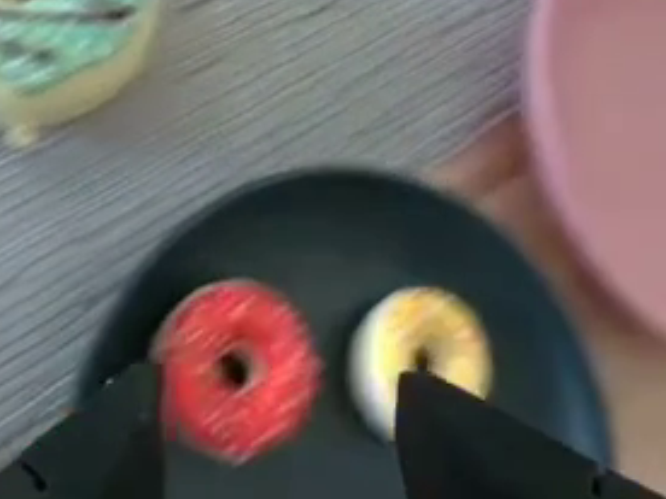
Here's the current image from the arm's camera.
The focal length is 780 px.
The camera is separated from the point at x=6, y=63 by 196 mm.
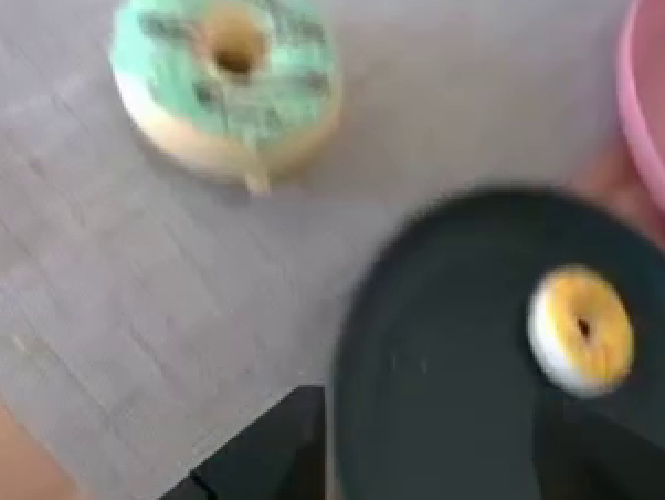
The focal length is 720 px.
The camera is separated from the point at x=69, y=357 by 235 mm.
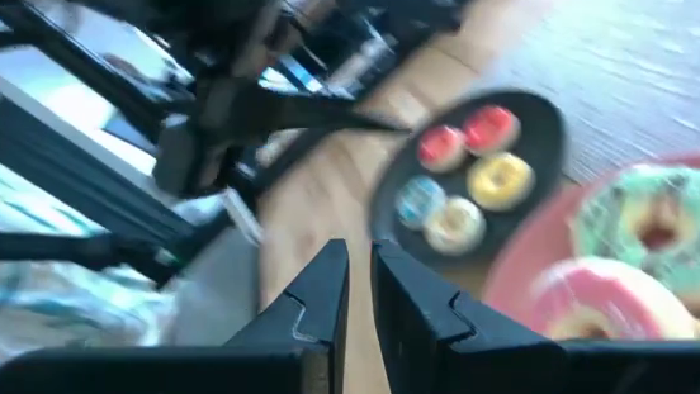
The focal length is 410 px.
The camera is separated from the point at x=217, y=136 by 171 mm.
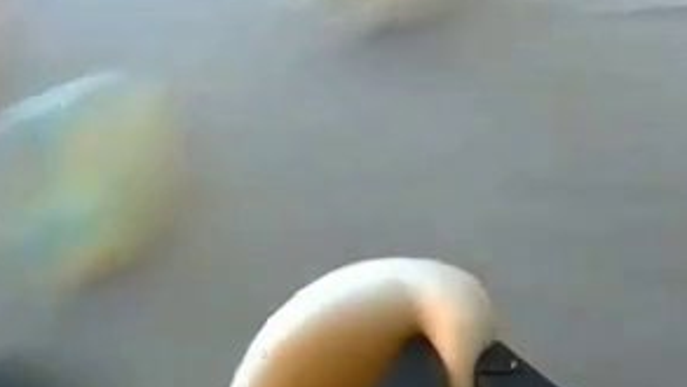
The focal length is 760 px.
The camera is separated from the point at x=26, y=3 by 463 mm.
